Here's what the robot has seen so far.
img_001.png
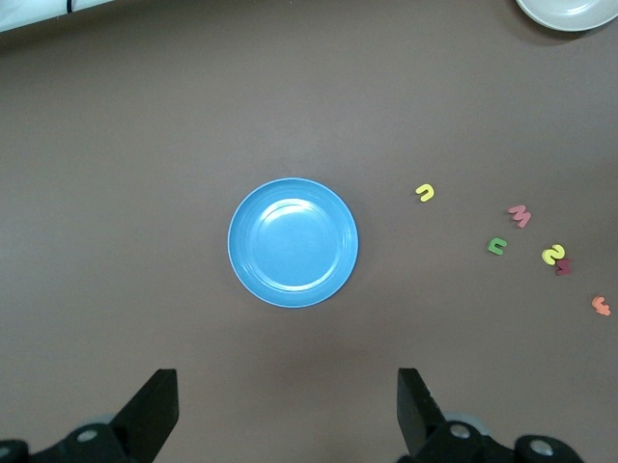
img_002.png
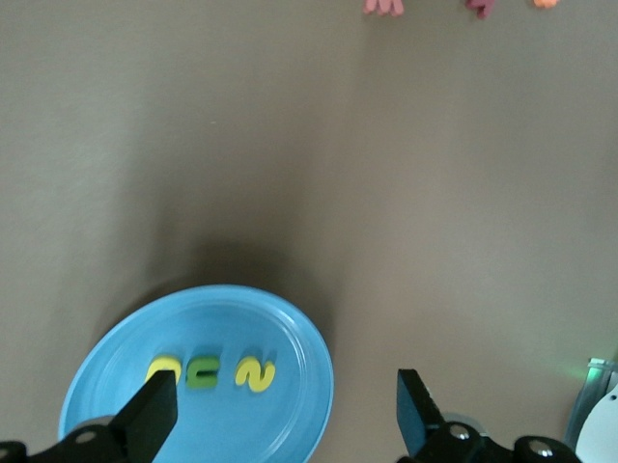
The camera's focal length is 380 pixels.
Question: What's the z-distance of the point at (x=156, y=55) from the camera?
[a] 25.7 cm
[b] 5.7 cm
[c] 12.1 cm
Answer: [a] 25.7 cm

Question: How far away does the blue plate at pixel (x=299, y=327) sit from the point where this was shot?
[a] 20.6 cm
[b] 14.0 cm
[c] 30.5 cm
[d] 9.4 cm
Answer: [c] 30.5 cm

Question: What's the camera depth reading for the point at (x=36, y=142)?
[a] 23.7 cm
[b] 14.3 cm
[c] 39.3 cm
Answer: [a] 23.7 cm

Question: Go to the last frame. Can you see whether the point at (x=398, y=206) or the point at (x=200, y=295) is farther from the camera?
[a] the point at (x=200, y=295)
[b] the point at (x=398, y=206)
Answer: [b] the point at (x=398, y=206)

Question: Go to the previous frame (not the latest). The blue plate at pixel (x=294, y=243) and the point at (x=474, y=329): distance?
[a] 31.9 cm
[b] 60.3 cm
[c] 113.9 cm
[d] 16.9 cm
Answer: [a] 31.9 cm

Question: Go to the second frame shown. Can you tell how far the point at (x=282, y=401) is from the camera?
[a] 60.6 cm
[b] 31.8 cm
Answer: [b] 31.8 cm

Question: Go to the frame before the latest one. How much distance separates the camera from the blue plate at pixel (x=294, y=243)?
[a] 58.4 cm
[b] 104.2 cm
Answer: [a] 58.4 cm

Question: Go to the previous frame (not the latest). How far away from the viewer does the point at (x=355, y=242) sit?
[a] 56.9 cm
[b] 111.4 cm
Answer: [a] 56.9 cm

